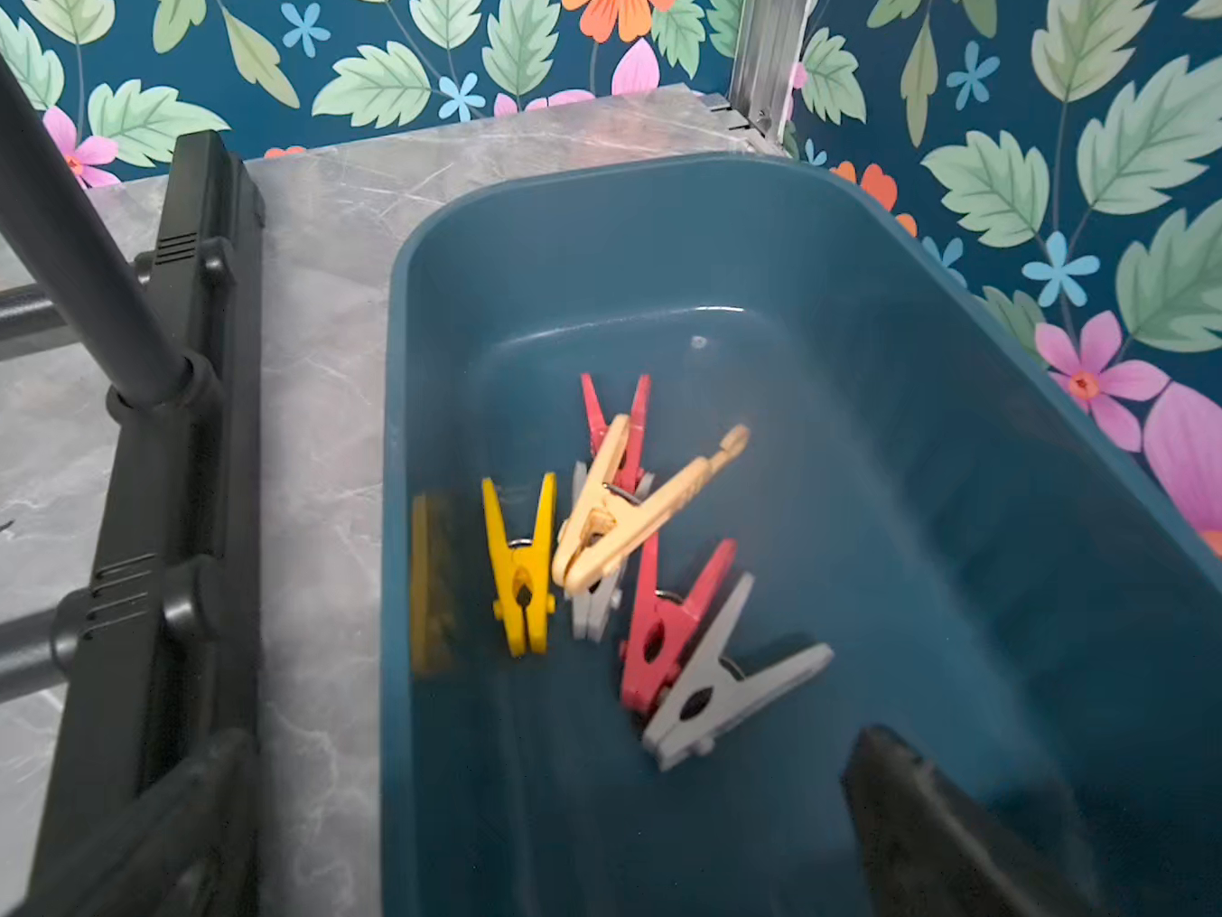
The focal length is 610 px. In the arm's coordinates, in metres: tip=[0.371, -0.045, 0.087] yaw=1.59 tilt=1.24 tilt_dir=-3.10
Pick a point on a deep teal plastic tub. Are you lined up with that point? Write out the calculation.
Deep teal plastic tub: pixel (954, 414)
Going straight down, the gripper lands at: (560, 870)
Error right in the image ≈ 0.126 m
Error up in the image ≈ 0.103 m
Image right, in the arm's axes = (cos(yaw), sin(yaw)) = (cos(1.59), sin(1.59)) = (-0.019, 1.000)
Image up, in the arm's axes = (-sin(yaw), cos(yaw)) = (-1.000, -0.019)
Move = error right × image right + error up × image up = 0.126 × (-0.019, 1.000) + 0.103 × (-1.000, -0.019) = (-0.105, 0.124) m
Goal = tip + move = (0.371, -0.045) + (-0.105, 0.124) = (0.266, 0.079) m
Length of the move = √((-0.105)² + 0.124²) = 0.162 m
Lined up (within 0.02 m)? 0.162 ≥ 0.02, so no
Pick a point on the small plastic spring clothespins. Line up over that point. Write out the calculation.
Small plastic spring clothespins: pixel (611, 556)
Going straight down, the gripper lands at: (560, 870)
Error right in the image ≈ 0.018 m
Error up in the image ≈ 0.075 m
Image right, in the arm's axes = (cos(yaw), sin(yaw)) = (cos(1.59), sin(1.59)) = (-0.019, 1.000)
Image up, in the arm's axes = (-sin(yaw), cos(yaw)) = (-1.000, -0.019)
Move = error right × image right + error up × image up = 0.018 × (-0.019, 1.000) + 0.075 × (-1.000, -0.019) = (-0.075, 0.017) m
Goal = tip + move = (0.371, -0.045) + (-0.075, 0.017) = (0.296, -0.028) m
Length of the move = √((-0.075)² + 0.017²) = 0.077 m
Lined up to begin with (within 0.02 m)? 0.077 ≥ 0.02, so no
